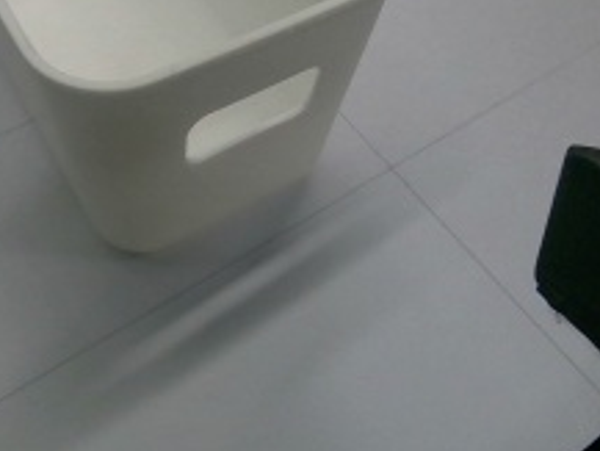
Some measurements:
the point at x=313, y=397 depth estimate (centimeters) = 18.5
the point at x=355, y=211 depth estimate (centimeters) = 22.0
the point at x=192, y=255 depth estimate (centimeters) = 20.2
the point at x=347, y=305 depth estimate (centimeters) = 20.2
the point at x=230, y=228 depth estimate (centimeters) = 20.9
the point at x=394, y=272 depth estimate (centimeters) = 21.1
